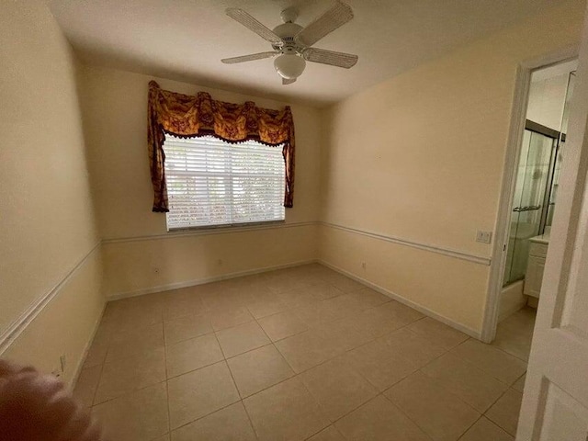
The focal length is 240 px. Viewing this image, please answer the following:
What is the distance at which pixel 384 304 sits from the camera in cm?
273

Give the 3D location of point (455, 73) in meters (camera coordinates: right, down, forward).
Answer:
(1.44, -1.31, 2.12)

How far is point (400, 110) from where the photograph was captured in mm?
2611

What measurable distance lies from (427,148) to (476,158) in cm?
46

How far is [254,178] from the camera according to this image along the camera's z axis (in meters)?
3.45

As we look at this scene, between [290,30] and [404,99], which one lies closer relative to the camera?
[290,30]

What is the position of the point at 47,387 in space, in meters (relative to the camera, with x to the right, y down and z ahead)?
(-0.59, 0.40, 0.57)

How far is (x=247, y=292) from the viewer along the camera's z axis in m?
3.02

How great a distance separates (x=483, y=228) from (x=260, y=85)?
9.19 ft

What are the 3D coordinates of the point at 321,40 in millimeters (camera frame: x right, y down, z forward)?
(225, -1494, 1975)

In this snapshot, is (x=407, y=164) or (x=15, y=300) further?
(x=407, y=164)

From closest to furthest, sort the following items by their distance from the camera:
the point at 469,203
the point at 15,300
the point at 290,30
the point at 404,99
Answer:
the point at 15,300 < the point at 290,30 < the point at 469,203 < the point at 404,99

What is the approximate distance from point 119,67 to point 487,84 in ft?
11.4

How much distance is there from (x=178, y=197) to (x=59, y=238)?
148 centimetres

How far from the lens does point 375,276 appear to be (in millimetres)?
3082

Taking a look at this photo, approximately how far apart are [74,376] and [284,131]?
3270 mm

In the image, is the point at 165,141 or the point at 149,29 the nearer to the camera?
the point at 149,29

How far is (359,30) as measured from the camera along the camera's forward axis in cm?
182

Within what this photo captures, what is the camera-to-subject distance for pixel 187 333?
2184 millimetres

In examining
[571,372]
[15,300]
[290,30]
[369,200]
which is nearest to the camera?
[571,372]

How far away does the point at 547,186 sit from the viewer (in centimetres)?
267

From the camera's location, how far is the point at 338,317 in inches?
96.6

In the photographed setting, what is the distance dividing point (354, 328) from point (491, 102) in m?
2.26
